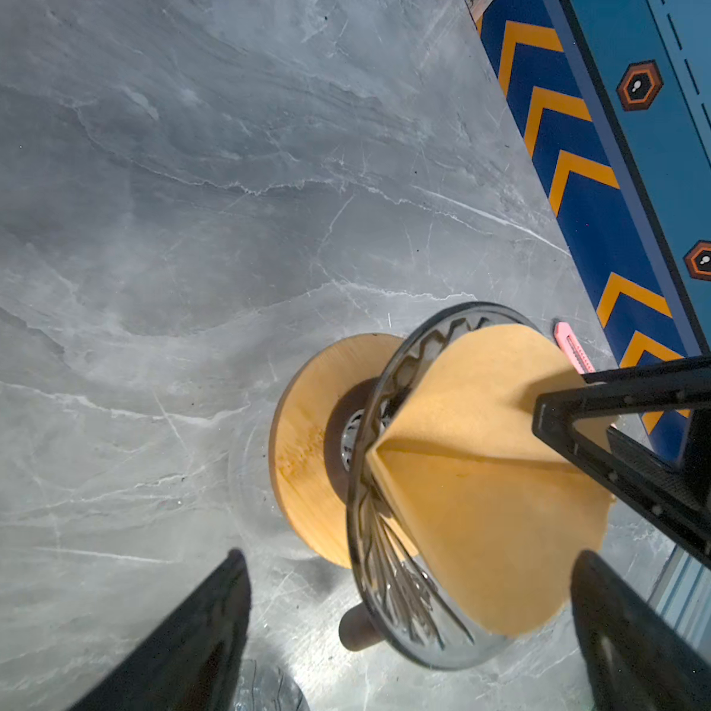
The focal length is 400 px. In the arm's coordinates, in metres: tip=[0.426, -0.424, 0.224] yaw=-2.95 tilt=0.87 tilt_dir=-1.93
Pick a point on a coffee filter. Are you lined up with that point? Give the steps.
Coffee filter: pixel (474, 492)
Spot straight below the gripper: (374, 561)
Offset right in the picture ≈ 0.061 m
Offset up in the picture ≈ 0.013 m
Picture right, in the arm's axes = (cos(yaw), sin(yaw)) = (cos(-2.95), sin(-2.95)) = (-0.982, -0.190)
Picture up, in the arm's axes = (-sin(yaw), cos(yaw)) = (0.190, -0.982)
Move = offset right · picture right + offset up · picture up = 0.061 · (-0.982, -0.190) + 0.013 · (0.190, -0.982) = (-0.057, -0.024) m
Target = tip + move = (0.426, -0.424) + (-0.057, -0.024) = (0.369, -0.448) m
Length of the move = √((-0.057)² + (-0.024)²) = 0.062 m
Lined up (within 0.02 m)? 0.062 ≥ 0.02, so no
